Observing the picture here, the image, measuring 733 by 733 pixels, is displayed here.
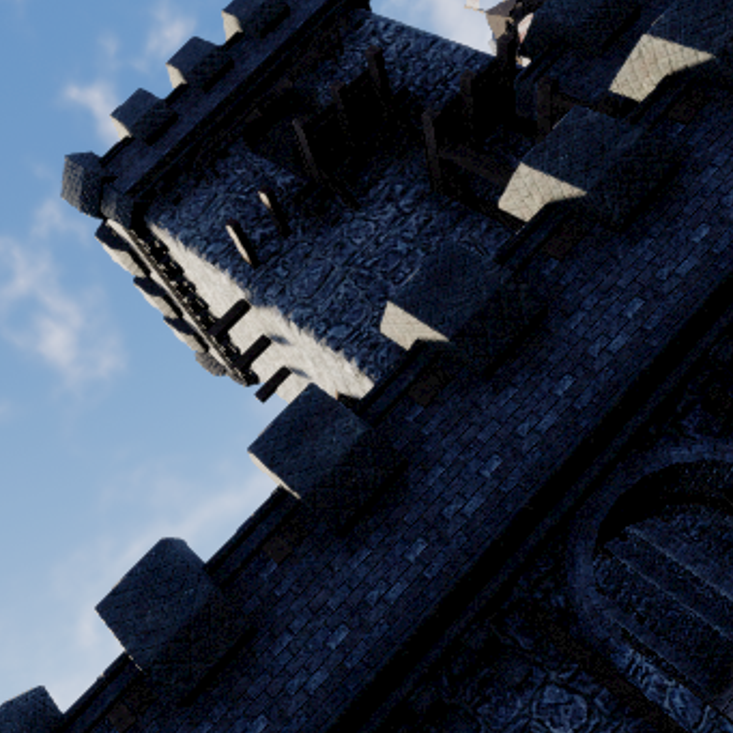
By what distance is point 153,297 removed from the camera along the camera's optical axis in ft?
83.2

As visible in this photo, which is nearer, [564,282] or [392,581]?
[392,581]

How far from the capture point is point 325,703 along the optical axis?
8011mm

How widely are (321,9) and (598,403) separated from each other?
60.9 feet

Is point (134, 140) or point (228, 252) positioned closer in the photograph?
point (228, 252)

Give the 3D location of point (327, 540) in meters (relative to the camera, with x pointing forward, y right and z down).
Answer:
(9.11, -0.55, 2.38)

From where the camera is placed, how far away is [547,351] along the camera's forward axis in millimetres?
9900

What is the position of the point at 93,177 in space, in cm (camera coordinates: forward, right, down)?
(2112, -835, -565)

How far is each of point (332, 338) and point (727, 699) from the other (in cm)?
1435

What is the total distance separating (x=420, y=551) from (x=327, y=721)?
239cm

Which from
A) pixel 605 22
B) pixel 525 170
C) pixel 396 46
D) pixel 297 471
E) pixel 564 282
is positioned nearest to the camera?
pixel 297 471

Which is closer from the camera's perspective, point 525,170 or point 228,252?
point 525,170

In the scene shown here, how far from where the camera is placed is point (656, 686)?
7690 millimetres

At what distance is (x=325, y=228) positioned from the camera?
19023 mm

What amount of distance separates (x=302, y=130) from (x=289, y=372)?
7.66 metres

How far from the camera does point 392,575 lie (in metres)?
8.69

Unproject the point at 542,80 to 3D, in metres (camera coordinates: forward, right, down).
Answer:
(16.14, 3.73, -6.08)

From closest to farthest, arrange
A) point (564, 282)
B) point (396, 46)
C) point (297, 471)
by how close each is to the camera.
1. point (297, 471)
2. point (564, 282)
3. point (396, 46)

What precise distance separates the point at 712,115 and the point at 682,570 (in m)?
18.8

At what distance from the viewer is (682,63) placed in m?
11.8

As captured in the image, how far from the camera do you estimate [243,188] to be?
2057 centimetres

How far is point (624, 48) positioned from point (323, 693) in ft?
49.5

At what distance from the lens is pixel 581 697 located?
795 centimetres
